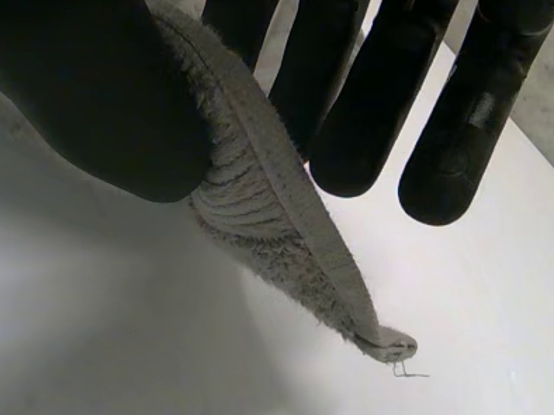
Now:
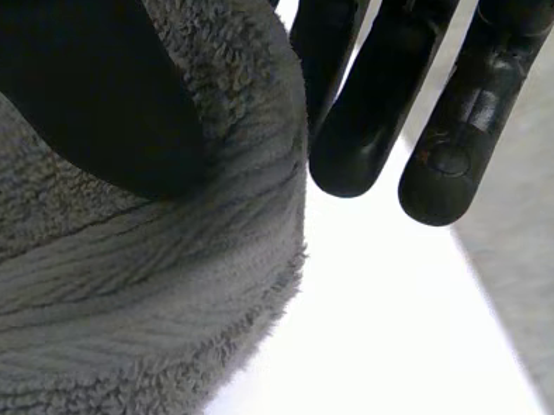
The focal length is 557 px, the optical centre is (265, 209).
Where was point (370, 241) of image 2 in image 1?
[538, 238]
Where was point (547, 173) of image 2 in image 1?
out of view
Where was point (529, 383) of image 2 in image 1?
out of view
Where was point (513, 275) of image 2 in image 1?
out of view
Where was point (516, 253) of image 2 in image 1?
out of view
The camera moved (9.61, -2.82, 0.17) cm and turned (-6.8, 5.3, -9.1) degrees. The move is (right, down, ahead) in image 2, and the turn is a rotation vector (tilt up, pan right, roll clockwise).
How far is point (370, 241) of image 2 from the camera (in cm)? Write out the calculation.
In image 1: (538, 238)
Lens distortion: small
With the camera's turn undone = (538, 238) rotated by (6.8, -5.3, 9.1) degrees = (474, 209)
Shift in x = 474 - 370 = 104 px
Pixels from centre = 474 - 265 = 209 px
Depth = (focal length * move right - pixels from centre * move ahead) / shift = (557 * 9.61 - 209 * 0.17) / 104 = (5352.77 - 35.53) / 104 = 5317.24 / 104 = 51.1 cm
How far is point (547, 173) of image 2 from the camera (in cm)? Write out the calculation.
In image 1: out of view, so can't triangulate
Depth ~ 55.5 cm
